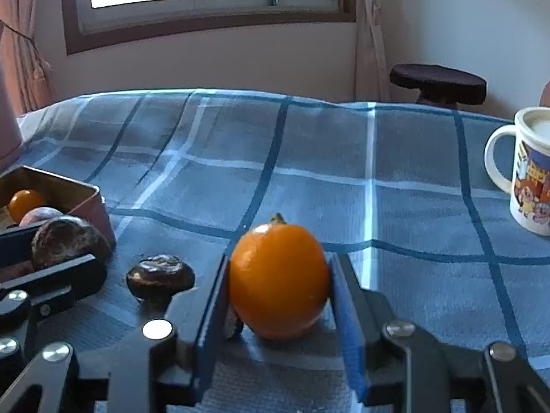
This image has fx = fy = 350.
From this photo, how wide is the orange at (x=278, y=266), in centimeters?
3.5 centimeters
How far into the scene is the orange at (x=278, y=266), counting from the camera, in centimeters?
10.6 centimeters
